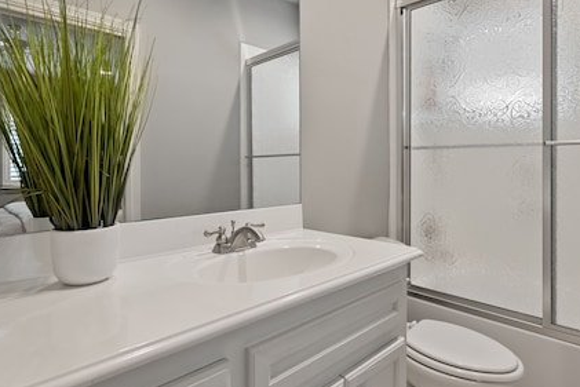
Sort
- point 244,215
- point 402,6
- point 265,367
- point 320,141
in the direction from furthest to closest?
point 402,6 > point 320,141 > point 244,215 > point 265,367

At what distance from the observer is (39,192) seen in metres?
0.86

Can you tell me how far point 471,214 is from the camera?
1.83m

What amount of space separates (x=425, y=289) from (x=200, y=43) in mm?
1635

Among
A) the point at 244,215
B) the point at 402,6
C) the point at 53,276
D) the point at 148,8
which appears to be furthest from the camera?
the point at 402,6

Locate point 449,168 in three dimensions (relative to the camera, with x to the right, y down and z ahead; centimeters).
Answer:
(84, -13, 190)

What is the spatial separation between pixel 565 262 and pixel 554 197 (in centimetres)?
28

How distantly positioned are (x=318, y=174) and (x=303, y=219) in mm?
211

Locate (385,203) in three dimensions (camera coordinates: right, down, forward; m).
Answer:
(0.52, 0.05, 2.02)

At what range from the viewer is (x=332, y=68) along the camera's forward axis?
1.67m

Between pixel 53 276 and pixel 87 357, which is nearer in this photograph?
pixel 87 357

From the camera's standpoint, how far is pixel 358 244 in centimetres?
120

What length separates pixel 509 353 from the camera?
1.37 meters

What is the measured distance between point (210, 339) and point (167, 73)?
0.81 meters

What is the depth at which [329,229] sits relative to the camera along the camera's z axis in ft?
5.54

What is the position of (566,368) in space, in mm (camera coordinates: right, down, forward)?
(1146, 718, 1525)

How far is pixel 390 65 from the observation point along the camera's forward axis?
2002 millimetres

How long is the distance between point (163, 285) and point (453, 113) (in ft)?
5.42

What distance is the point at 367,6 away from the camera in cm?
185

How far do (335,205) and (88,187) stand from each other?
1.10 m

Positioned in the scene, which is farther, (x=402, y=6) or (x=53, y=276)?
(x=402, y=6)

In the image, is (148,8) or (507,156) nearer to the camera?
(148,8)

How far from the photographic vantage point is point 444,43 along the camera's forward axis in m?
1.91
